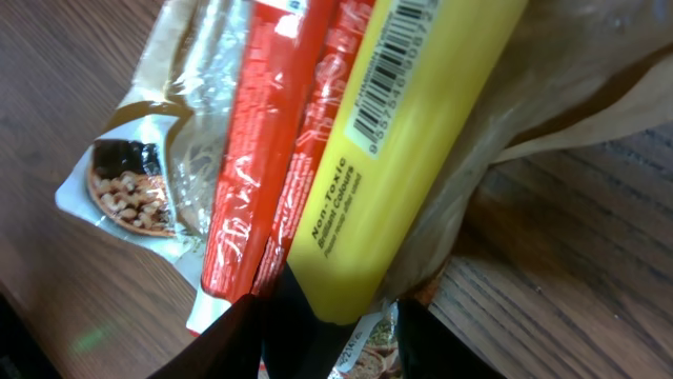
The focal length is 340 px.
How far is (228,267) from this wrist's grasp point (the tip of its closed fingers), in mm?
32

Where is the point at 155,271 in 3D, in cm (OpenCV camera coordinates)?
(-10.4, 4.8, 19.7)

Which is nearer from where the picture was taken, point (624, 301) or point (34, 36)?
point (624, 301)

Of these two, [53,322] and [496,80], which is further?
[53,322]

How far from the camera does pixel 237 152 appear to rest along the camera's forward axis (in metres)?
0.090

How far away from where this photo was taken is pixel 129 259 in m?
0.208

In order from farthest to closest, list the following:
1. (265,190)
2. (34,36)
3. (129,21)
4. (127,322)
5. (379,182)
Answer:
1. (127,322)
2. (34,36)
3. (129,21)
4. (265,190)
5. (379,182)

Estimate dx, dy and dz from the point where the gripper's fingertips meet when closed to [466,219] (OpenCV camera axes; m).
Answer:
(0.042, -0.025, 0.012)

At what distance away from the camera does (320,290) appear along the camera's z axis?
74 mm

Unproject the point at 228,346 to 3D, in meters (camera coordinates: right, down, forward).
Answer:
(-0.021, 0.031, 0.067)

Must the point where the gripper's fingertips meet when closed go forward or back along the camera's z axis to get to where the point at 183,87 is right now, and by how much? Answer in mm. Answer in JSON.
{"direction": "forward", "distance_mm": 21}

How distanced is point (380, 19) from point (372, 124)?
1.8 centimetres

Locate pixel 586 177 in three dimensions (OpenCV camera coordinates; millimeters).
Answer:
(67, -3, 90)

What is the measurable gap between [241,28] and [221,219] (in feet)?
0.184

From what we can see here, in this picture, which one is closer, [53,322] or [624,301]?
[624,301]

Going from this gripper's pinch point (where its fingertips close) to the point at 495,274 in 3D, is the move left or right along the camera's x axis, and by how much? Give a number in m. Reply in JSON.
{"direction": "right", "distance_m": 0.051}

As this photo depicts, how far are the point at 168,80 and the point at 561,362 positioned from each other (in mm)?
155

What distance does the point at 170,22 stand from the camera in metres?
0.104

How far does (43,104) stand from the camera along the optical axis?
212mm

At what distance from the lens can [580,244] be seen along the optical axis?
0.307 ft

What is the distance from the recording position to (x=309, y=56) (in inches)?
2.96

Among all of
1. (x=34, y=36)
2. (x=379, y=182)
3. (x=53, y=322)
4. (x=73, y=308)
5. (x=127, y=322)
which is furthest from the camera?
(x=53, y=322)

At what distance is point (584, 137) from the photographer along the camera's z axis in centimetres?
8.4

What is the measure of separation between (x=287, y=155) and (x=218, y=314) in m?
0.058

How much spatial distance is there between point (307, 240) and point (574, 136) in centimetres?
7.1

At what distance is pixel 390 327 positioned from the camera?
101 millimetres
